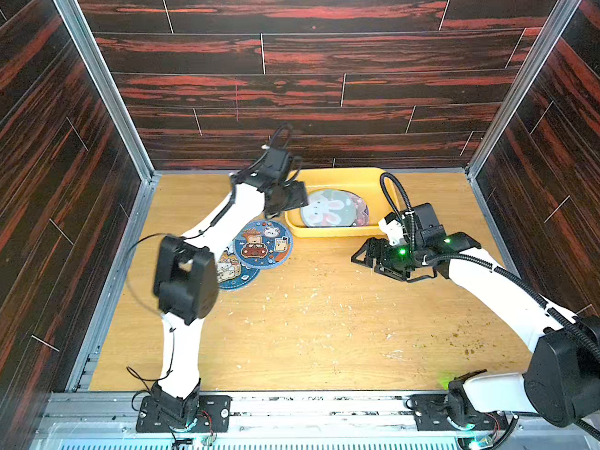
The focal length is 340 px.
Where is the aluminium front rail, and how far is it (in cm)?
(65, 422), 74.0 cm
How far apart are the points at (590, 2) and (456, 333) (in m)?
0.85
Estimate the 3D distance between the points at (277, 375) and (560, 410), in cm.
55.9
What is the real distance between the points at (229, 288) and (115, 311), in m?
0.30
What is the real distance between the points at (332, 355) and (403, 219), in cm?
38.6
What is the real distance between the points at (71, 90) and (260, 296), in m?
0.72
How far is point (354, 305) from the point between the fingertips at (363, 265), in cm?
13.8
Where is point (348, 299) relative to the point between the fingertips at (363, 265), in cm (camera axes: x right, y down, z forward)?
-2.3, 11.0, 8.7
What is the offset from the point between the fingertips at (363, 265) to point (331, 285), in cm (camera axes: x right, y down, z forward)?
-6.7, 7.7, 10.8
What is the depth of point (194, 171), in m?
1.25
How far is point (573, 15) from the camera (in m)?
0.82
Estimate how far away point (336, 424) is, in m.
0.74
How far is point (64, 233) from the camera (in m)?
0.82
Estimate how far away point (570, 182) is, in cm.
81.1
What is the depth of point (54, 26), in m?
0.79
